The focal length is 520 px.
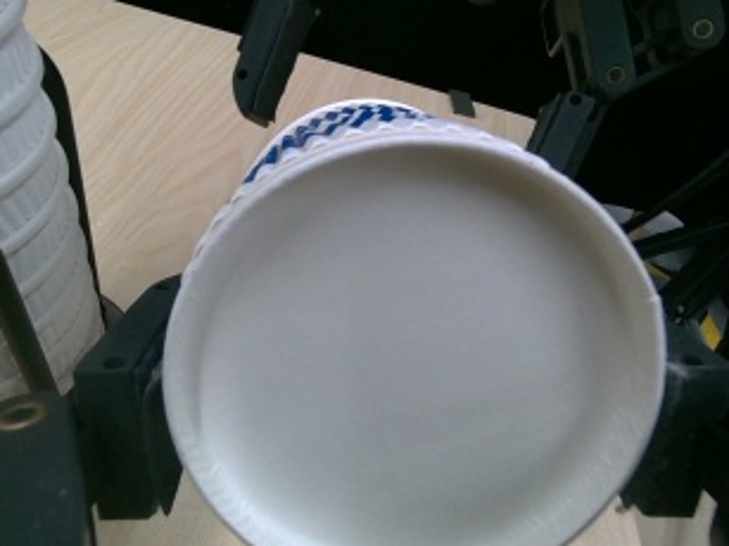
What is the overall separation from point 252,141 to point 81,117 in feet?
0.376

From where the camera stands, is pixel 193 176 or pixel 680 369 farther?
pixel 193 176

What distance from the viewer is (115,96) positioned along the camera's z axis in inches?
14.12

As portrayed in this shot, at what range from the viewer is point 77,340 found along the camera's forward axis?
156mm

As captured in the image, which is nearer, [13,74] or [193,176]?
[13,74]

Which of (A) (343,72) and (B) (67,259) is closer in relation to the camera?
(B) (67,259)

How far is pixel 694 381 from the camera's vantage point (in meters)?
0.069

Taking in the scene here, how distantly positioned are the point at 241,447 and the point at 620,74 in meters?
0.131

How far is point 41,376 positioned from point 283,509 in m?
0.094

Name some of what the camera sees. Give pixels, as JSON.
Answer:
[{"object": "black wire holder", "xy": [3, 281]}]

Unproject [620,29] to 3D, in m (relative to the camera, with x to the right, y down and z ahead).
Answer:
(0.065, -0.062, 0.135)

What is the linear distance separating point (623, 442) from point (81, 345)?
0.153 m

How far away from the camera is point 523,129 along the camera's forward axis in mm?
465

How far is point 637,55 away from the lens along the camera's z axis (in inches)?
5.55

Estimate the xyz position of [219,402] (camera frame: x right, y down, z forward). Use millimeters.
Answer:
(-21, 18, 72)

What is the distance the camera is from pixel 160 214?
0.930 feet

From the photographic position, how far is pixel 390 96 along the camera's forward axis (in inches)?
17.87

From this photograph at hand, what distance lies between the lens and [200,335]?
6.8cm
